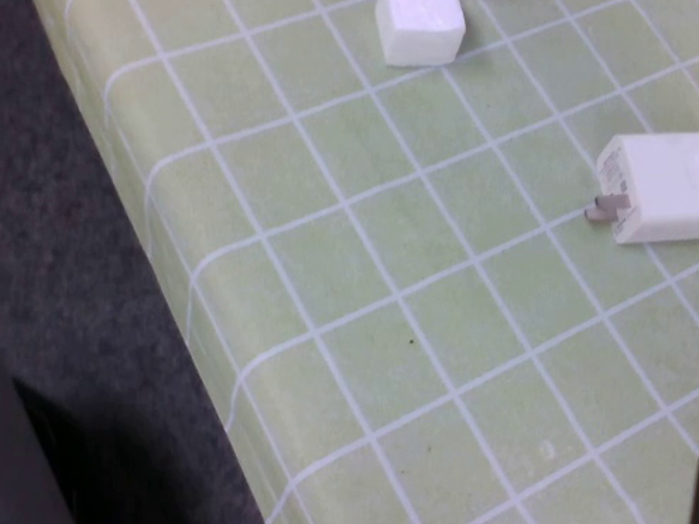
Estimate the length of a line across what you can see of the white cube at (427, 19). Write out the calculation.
Real span ~ 4.0 cm
Endpoints: (376, 19), (463, 19)
Apparent span = 463 - 376 = 87 px
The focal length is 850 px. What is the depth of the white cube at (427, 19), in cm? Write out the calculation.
Distance from the camera = focal length * real span / apparent span = 850 * 4.0 / 87 = 39.1 cm
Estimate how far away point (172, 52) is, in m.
0.377
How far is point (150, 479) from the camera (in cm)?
79.7
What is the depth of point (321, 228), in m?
0.358
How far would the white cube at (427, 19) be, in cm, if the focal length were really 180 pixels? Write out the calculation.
Distance from the camera = focal length * real span / apparent span = 180 * 4.0 / 87 = 8.3 cm
